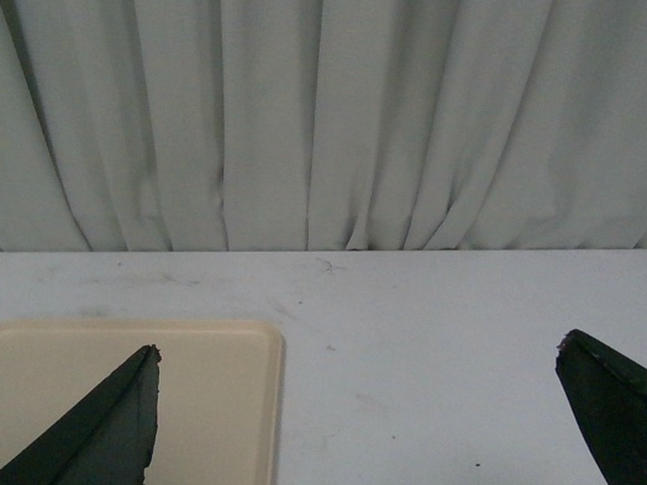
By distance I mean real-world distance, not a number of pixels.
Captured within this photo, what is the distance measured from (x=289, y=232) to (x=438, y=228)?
0.18m

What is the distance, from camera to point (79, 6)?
43.1 centimetres

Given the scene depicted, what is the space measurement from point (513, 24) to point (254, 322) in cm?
37.3

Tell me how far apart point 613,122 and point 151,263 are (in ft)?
1.79

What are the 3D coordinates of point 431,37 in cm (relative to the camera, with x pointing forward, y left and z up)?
(48.5, -10.6, 20.2)

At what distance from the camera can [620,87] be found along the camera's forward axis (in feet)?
1.66

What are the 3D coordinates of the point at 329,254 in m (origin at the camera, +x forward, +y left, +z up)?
(0.624, -0.006, -0.016)

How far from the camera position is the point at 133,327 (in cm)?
49.4

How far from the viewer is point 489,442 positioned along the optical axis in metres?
0.39

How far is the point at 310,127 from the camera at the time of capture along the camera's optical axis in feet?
1.71

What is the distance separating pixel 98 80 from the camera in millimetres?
470

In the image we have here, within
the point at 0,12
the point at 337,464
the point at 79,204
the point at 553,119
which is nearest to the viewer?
the point at 337,464

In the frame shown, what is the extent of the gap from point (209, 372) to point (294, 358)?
8.0 centimetres

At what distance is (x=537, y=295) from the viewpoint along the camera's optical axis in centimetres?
56.0

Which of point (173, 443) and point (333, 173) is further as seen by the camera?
point (333, 173)

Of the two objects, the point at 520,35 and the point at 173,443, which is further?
the point at 520,35

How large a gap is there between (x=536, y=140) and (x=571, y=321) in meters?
0.20

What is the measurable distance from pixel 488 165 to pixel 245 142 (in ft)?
0.87

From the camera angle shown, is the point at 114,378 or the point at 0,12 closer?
the point at 114,378

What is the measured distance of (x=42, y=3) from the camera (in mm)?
443

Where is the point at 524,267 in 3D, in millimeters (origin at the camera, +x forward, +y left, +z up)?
(609, -243, -30)

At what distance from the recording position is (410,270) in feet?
1.96

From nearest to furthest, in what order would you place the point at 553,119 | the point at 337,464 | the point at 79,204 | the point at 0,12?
the point at 337,464 → the point at 0,12 → the point at 553,119 → the point at 79,204
